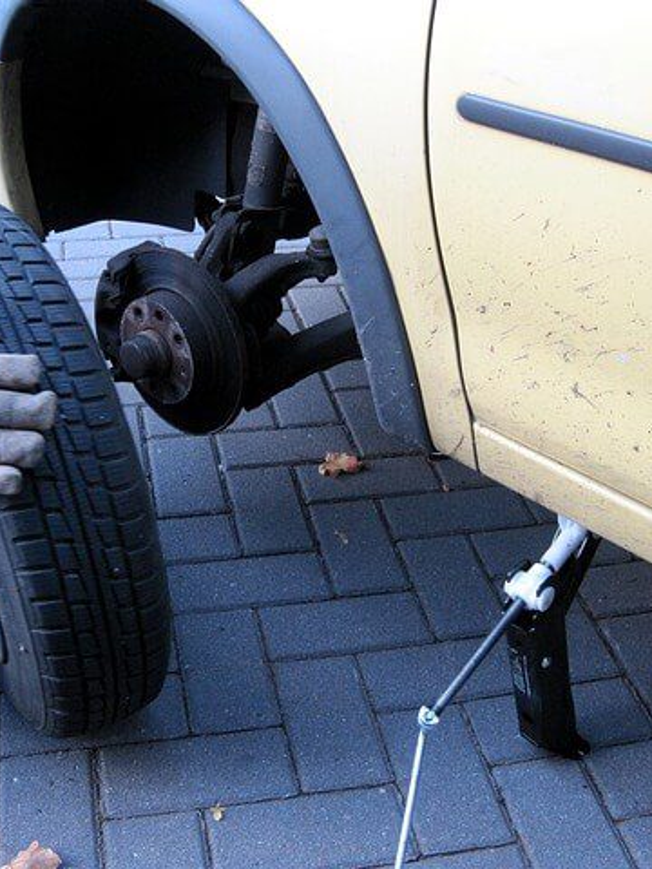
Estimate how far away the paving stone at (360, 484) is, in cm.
275.8
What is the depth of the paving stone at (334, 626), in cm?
232.4
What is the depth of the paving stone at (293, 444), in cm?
287.9
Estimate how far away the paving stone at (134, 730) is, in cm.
206.1
